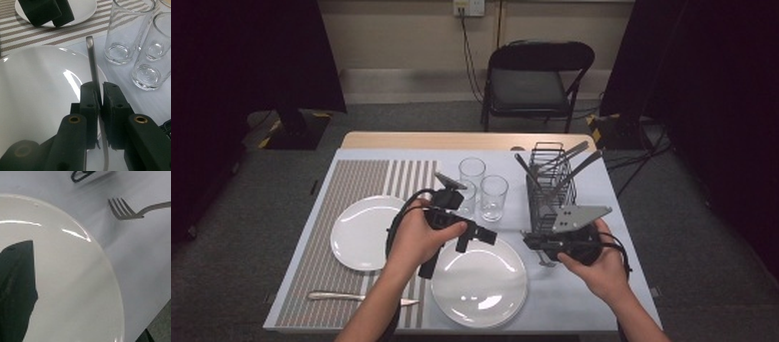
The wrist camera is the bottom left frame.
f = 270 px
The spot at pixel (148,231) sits 0.336 m from the camera.
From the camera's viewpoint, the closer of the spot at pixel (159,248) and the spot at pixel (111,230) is the spot at pixel (111,230).
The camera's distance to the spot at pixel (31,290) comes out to 0.093 m.
